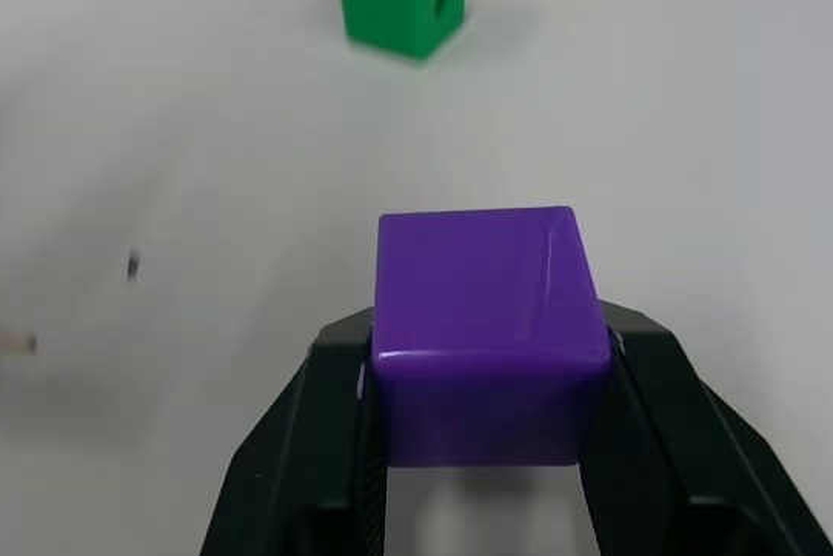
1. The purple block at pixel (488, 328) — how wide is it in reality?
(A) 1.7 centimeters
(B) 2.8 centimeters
B
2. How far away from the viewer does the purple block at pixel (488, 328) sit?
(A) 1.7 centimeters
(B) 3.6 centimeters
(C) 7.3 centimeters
C
